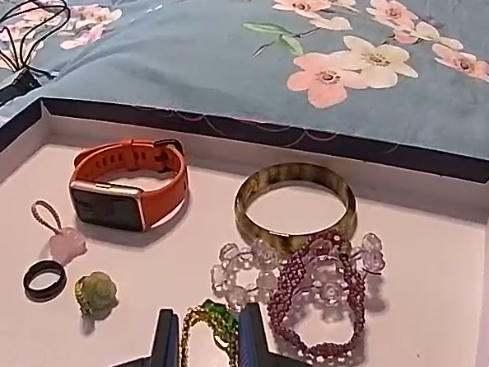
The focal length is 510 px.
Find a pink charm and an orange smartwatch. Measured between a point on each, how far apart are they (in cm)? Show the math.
Pink charm: pixel (67, 245), depth ≈ 25.2 cm
Orange smartwatch: pixel (103, 204), depth ≈ 25.7 cm
Offset across the image ≈ 2.8 cm
Depth offset = 25.7 − 25.2 = 0.5 cm
Straight-line distance = √(offset across the image² + depth offset²) = √(2.8² + 0.5²) = 2.8 cm
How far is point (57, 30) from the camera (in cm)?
86.3
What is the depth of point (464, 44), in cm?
60.9
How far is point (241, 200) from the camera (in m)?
0.26
